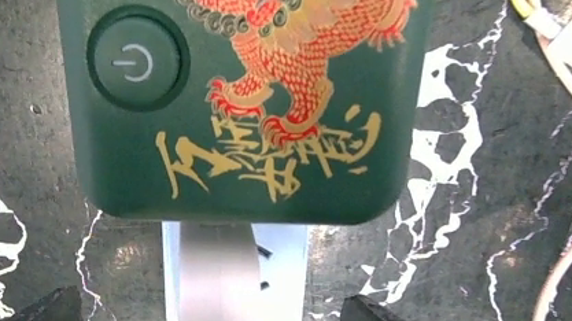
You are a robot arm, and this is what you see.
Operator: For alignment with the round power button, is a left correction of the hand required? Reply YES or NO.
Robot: YES
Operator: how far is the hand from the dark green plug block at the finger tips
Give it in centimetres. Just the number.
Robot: 8.6
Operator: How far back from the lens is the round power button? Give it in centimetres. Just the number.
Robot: 7.8
